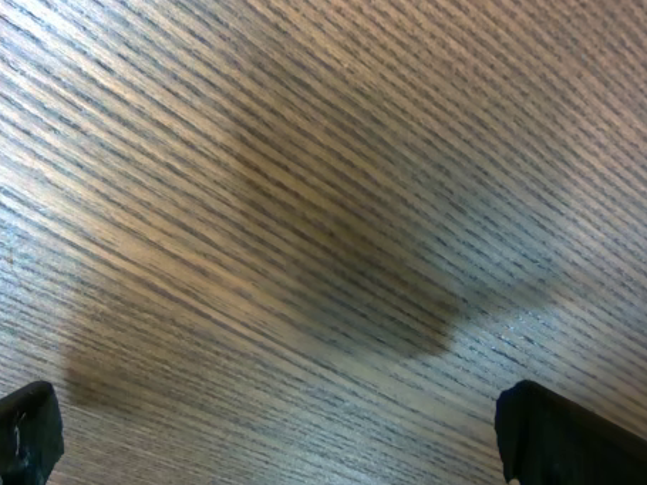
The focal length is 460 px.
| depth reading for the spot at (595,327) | 11.5 cm. |
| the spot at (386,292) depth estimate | 10.3 cm. |
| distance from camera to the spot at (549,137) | 9.7 cm. |
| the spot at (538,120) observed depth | 9.5 cm. |
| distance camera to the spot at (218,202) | 9.0 cm. |
